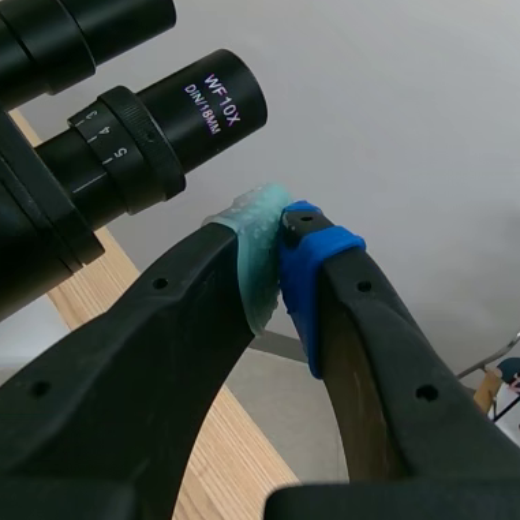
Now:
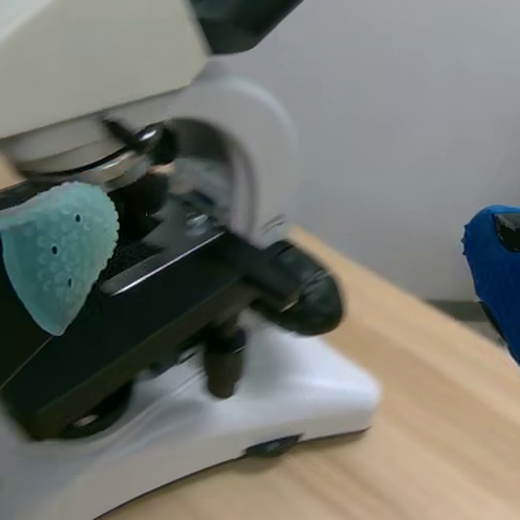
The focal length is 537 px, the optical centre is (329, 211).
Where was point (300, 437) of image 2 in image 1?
out of view
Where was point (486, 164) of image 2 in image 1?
[446, 243]
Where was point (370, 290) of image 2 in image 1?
[229, 434]
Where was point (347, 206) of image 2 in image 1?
hidden
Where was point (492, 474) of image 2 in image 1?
out of view
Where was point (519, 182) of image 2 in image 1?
[474, 270]
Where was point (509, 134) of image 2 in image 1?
[478, 222]
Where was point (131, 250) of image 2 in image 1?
out of view
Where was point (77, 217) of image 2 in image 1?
moved
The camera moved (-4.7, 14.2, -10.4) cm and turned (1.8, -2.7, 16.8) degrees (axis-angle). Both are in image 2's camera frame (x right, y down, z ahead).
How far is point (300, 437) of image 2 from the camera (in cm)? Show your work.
Same point in image 1: out of view, so can't triangulate
Estimated depth ~ 38.8 cm
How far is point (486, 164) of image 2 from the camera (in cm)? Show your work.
Same point in image 1: (446, 243)
Lens distortion: small
Corrected for the turn = (446, 243) rotated by (-1.8, 2.7, -16.8) degrees = (479, 221)
Disparity in y = 221 - 164 = 57 px
Pixels from centre = 221 - 211 = 10 px
Depth = (focal length * move down - pixels from centre * move ahead) / disparity = (537 * 14.2 - 10 * (-10.4)) / 57 = (7625.4 - (-104)) / 57 = 7729.4 / 57 = 135.6 cm
